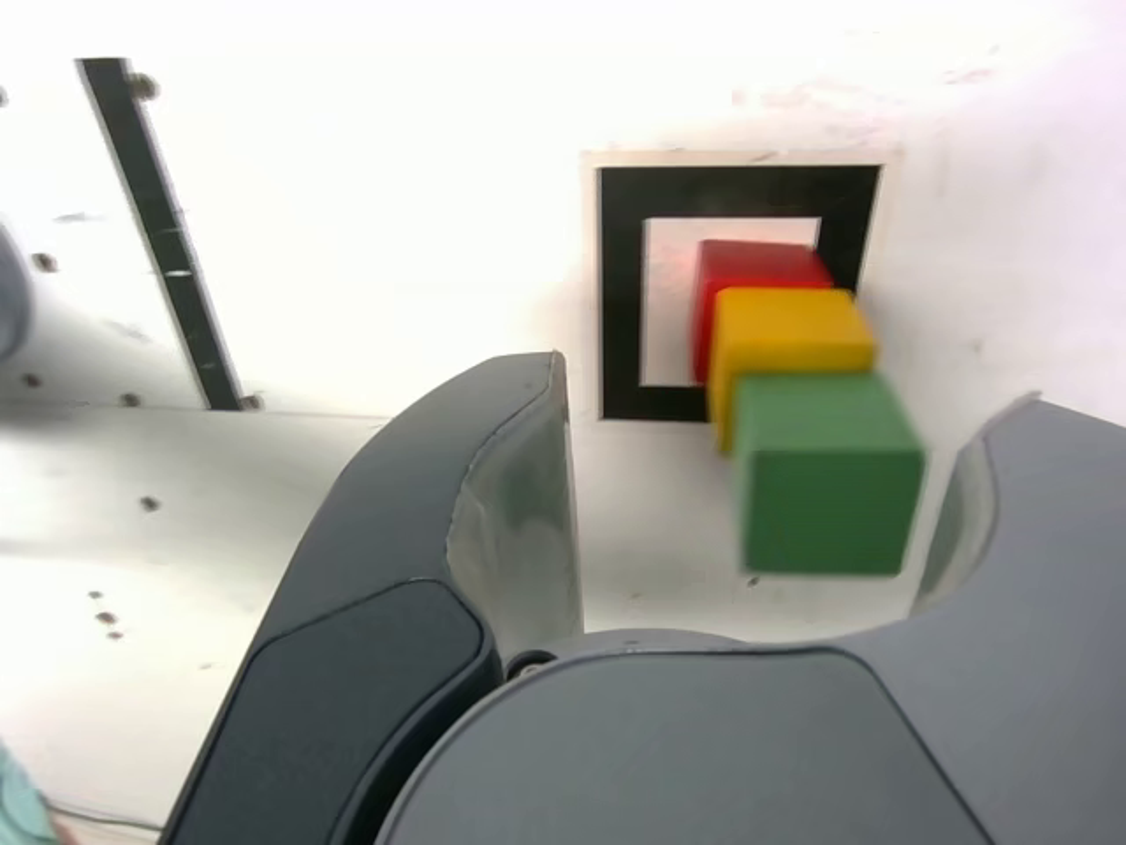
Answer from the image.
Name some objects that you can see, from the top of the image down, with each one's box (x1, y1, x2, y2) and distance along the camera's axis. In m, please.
1. red cube: [691, 239, 832, 384], 0.236 m
2. yellow cube: [707, 289, 876, 452], 0.192 m
3. green cube: [734, 373, 925, 576], 0.158 m

